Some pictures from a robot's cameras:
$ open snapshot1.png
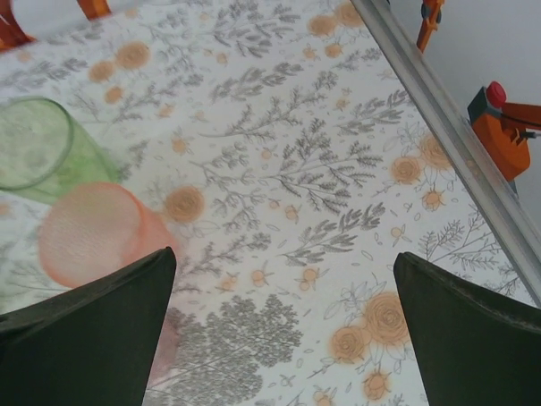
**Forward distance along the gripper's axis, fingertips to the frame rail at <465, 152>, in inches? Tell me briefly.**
7.7 inches.

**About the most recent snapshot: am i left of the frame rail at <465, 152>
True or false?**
true

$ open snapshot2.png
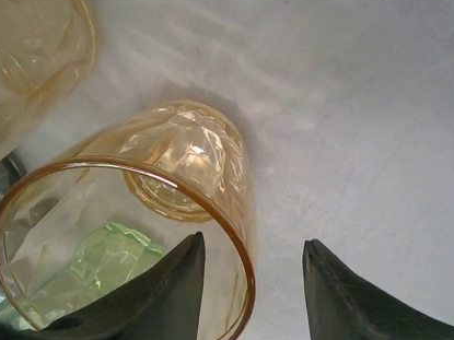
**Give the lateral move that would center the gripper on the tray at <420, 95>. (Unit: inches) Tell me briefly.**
About 2.8 inches right, I think.

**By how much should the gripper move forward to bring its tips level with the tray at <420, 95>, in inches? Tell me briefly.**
2.8 inches.

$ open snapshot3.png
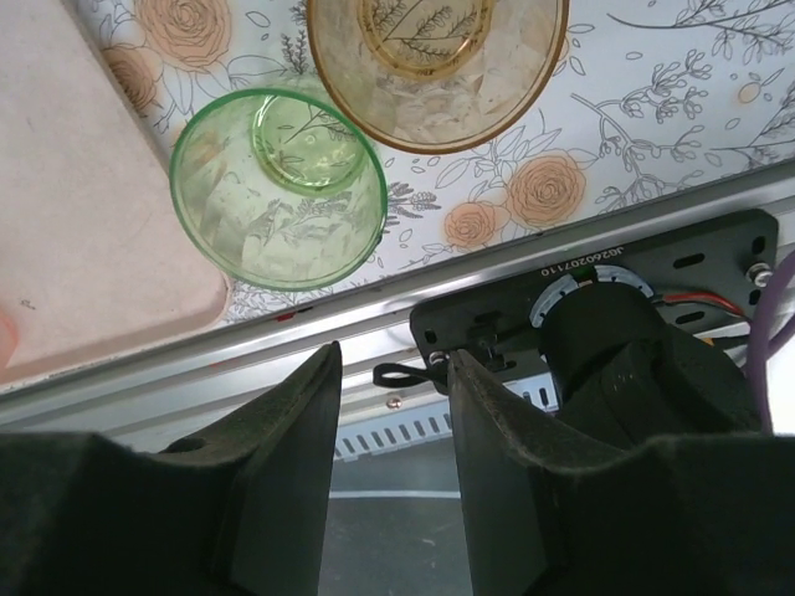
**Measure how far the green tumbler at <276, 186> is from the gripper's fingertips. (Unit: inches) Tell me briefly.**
5.0 inches in a straight line.

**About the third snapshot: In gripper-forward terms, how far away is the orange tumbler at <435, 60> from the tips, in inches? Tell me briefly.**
About 5.2 inches, forward only.

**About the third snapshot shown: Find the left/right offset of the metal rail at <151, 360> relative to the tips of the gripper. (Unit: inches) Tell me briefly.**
Around 6.2 inches left.

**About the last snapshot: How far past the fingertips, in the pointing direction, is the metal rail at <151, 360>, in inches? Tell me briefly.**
3.4 inches or so.

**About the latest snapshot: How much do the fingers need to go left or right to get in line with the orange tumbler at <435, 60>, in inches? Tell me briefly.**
0.6 inches right or so.

